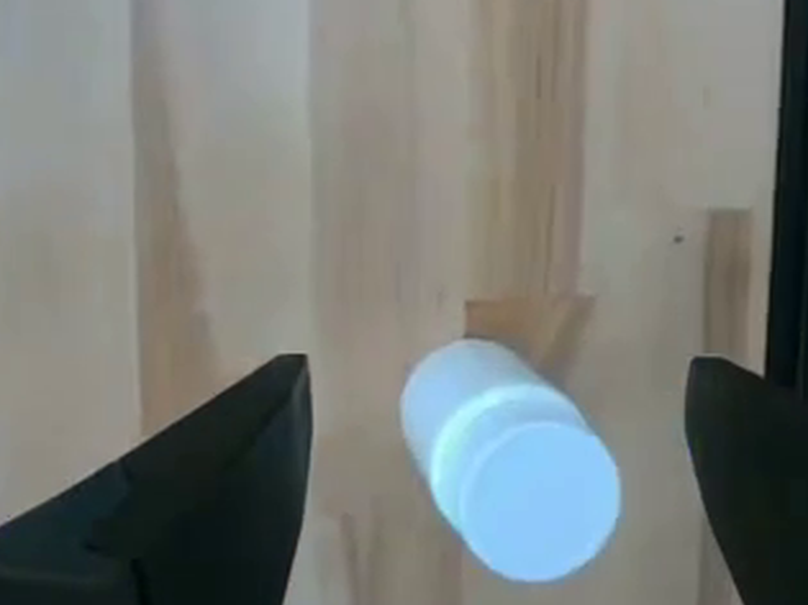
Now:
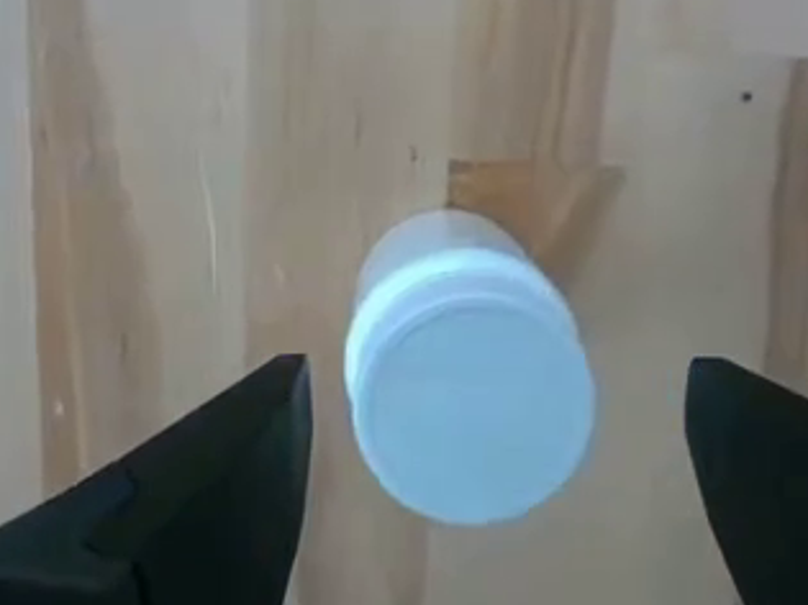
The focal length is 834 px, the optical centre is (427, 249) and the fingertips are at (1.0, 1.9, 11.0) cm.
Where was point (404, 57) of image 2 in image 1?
[429, 226]
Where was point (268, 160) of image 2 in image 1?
[328, 311]
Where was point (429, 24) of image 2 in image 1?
[447, 200]
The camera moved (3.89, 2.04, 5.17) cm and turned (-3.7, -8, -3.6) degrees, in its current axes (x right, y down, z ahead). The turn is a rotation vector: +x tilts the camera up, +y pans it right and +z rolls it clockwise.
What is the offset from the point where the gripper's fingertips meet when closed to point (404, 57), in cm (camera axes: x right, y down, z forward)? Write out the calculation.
In image 1: (429, 226)
Lens distortion: small
Without the rotation = (429, 226) rotated by (3.7, 8, 3.6) degrees = (550, 175)
Shift in x = 550 - 404 = 146 px
Pixels from centre = 550 - 427 = 123 px
Depth = (focal length × move right - pixels from centre × move ahead) / shift = (834 × 3.89 - 123 × 5.17) / 146 = (3244.26 - 635.91) / 146 = 2608.35 / 146 = 17.9 cm
Right of the camera = (x - centre x) × depth / focal length = (404 - 427) × 17.9 / 834 = -0.5 cm
Down from the camera = (y - centre y) × depth / focal length = (57 - 249) × 17.9 / 834 = -4.1 cm
From the fingertips = (right, down, depth) - fingertips = (-0.5, -4.1, 17.9) - (1.0, 1.9, 11.0) = (-1.5, -6.0, 6.9) cm
Is that point where the fingertips would close? no
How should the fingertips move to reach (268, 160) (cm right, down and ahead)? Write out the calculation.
In image 1: (328, 311)
Lens distortion: small
Without the rotation = (328, 311) rotated by (3.7, 8, 3.6) degrees = (443, 254)
Shift in x = 443 - 268 = 175 px
Pixels from centre = 443 - 427 = 16 px
Depth = (focal length × move right - pixels from centre × move ahead) / shift = (834 × 3.89 - 16 × 5.17) / 175 = (3244.26 - 82.72) / 175 = 3161.54 / 175 = 18.1 cm
Right of the camera = (x - centre x) × depth / focal length = (268 - 427) × 18.1 / 834 = -3.5 cm
Down from the camera = (y - centre y) × depth / focal length = (160 - 249) × 18.1 / 834 = -1.9 cm
From the fingertips = (right, down, depth) - fingertips = (-3.5, -1.9, 18.1) - (1.0, 1.9, 11.0) = (-4.5, -3.8, 7.1) cm
Is that point where the fingertips would close? no
